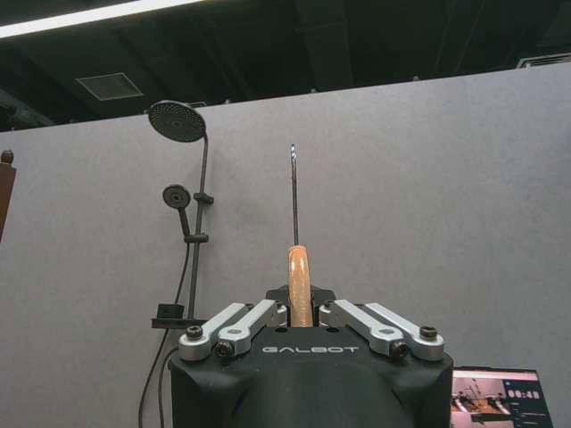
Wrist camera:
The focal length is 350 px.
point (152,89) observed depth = 398.4 centimetres.
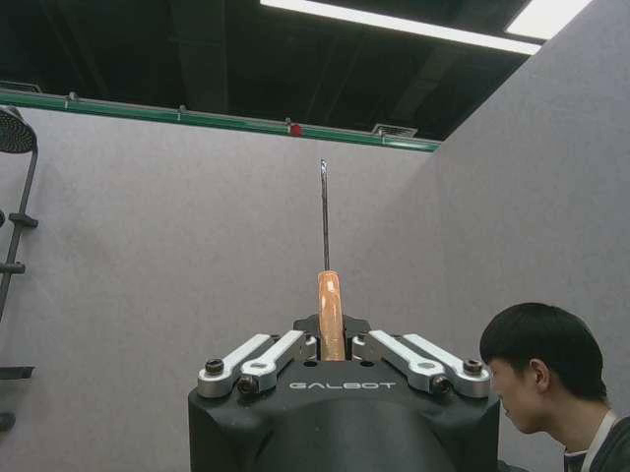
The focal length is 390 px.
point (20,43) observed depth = 342.1 centimetres.
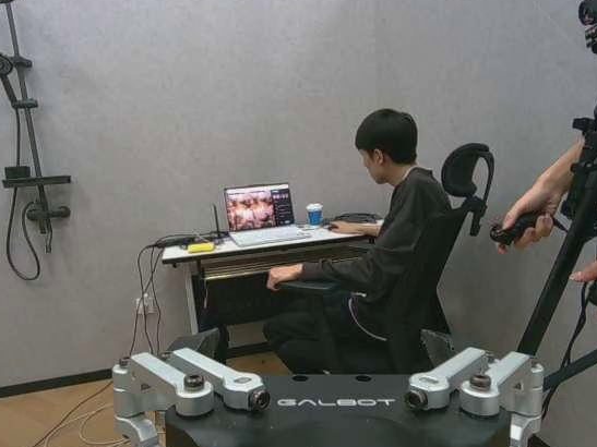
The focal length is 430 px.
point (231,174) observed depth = 235.0 centimetres.
